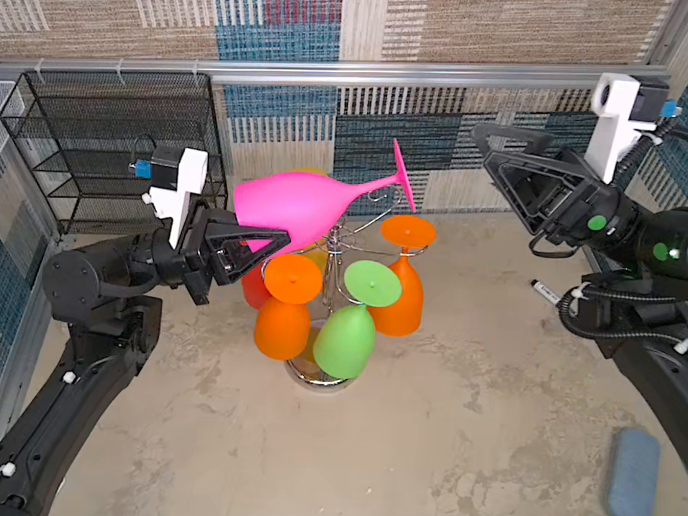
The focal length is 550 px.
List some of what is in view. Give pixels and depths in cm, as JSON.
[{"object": "blue grey sponge", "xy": [628, 497], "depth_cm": 83.3}]
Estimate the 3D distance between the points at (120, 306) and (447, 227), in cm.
88.0
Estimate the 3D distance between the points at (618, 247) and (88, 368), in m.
0.512
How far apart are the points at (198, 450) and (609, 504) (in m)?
0.643
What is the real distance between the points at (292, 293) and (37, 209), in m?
0.775
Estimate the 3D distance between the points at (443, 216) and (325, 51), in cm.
49.2
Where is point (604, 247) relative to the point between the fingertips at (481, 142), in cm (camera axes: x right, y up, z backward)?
12.2, -9.6, -1.8
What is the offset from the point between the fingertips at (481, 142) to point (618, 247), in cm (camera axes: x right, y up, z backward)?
13.1, -9.6, -1.1
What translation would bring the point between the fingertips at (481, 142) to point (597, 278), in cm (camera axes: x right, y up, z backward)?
12.1, -12.5, -2.8
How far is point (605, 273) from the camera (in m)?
0.543
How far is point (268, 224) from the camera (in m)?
0.527
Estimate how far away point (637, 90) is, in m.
0.443
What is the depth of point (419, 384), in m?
0.985
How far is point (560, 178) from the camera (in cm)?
45.4
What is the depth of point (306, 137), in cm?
111.3
